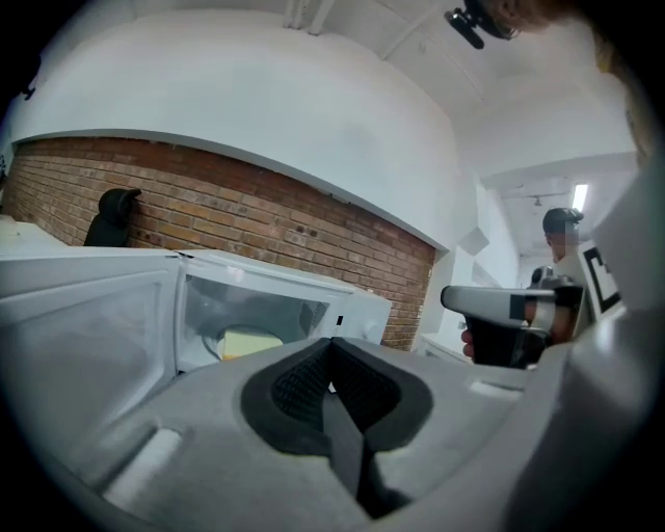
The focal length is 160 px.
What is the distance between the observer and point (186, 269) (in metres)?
0.208

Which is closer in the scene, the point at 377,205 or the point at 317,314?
the point at 317,314

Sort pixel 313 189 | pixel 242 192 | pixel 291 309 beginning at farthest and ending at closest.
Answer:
pixel 313 189 > pixel 242 192 > pixel 291 309

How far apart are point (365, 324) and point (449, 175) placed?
1533mm

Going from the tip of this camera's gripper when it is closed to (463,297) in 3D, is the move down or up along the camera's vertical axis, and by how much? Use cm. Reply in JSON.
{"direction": "up", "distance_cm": 2.3}

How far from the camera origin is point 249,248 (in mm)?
681

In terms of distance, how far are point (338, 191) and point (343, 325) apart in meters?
0.643

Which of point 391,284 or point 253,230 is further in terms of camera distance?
point 391,284

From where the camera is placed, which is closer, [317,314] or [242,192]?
[317,314]

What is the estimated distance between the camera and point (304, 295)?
30.0 cm

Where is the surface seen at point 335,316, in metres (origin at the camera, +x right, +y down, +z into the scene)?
(0.005, 0.115, 0.329)

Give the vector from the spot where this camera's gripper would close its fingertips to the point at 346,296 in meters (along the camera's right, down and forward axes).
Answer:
(0.021, 0.018, 0.223)

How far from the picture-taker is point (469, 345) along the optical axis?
12.4cm

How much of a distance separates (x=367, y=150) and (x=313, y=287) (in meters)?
0.831

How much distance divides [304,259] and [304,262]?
1.6 cm

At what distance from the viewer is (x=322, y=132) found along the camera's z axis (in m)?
0.636

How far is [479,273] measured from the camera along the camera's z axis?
1.477 m

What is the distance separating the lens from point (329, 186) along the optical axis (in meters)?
0.709

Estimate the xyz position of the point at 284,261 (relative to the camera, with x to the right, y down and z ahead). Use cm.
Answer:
(-23.9, -1.1, 74.8)

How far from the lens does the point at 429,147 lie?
0.975m

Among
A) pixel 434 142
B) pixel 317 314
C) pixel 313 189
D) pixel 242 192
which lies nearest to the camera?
pixel 317 314

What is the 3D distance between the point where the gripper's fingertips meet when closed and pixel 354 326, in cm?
24.4

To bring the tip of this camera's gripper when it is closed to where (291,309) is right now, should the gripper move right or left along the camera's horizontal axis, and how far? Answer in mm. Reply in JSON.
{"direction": "left", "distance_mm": 160}

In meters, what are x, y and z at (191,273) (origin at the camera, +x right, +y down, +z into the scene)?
(-0.240, 0.018, 0.214)

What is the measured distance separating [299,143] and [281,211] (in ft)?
1.080

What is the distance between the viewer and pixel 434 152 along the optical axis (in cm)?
100.3

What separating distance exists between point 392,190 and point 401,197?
0.080 metres
